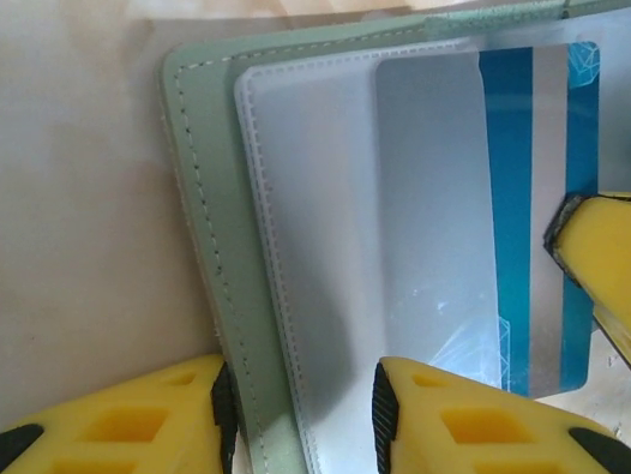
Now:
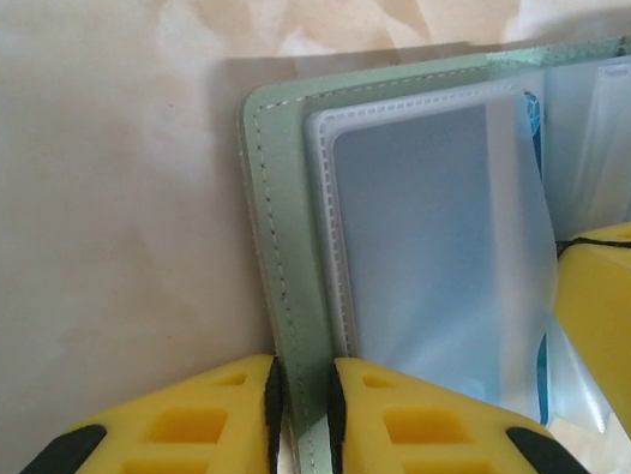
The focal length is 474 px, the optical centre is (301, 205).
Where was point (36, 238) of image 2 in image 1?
out of view
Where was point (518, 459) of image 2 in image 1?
on the gripper
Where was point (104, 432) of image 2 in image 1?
on the gripper
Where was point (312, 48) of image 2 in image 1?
out of view
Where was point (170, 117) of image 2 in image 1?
out of view
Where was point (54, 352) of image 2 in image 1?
out of view
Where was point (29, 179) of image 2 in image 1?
out of view
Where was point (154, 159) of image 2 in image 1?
out of view
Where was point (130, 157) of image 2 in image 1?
out of view
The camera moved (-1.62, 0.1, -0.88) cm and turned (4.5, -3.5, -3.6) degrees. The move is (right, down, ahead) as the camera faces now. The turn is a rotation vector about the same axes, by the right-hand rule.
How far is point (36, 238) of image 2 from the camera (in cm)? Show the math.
In image 1: out of view, so can't triangulate
Depth ≈ 7.2 cm
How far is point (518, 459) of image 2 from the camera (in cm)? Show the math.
In image 1: it moves with the camera, so can't triangulate
Depth ≈ 5.6 cm
